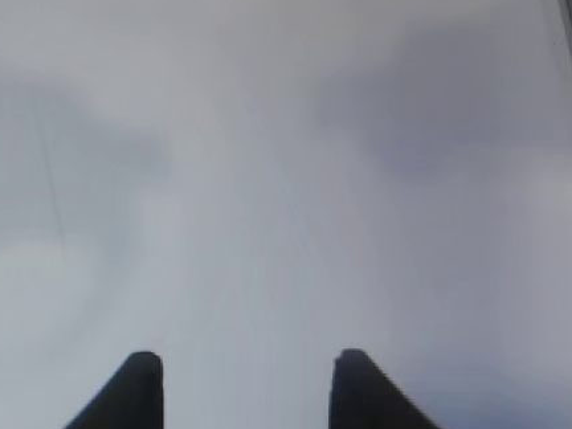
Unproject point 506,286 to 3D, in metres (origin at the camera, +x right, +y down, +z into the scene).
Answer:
(0.097, 0.032, 0.299)

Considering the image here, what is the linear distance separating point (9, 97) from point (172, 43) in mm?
69

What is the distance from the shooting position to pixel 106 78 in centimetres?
26.3

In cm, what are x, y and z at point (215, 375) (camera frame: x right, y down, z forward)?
(-3.0, 6.9, 27.6)

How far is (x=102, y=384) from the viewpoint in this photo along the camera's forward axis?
267mm

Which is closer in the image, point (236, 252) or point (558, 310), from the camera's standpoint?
point (236, 252)

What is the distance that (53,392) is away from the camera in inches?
10.37

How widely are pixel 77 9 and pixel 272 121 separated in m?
0.091

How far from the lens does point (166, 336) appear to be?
0.271 metres

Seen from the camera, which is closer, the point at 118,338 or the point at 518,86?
the point at 118,338

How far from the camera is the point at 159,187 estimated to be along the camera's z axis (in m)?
0.269

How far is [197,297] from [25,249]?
0.240 feet

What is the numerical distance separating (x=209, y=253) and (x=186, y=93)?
0.068m

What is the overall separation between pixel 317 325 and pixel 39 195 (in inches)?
5.08

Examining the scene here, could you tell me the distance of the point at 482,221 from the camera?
29.6 cm

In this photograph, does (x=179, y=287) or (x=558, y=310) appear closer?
(x=179, y=287)

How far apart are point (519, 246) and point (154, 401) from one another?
233 mm

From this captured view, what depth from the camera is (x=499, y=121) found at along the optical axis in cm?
29.5

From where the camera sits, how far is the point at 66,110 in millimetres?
261

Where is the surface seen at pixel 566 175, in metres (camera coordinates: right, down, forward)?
(0.123, -0.017, 0.302)

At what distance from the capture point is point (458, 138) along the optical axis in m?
0.292
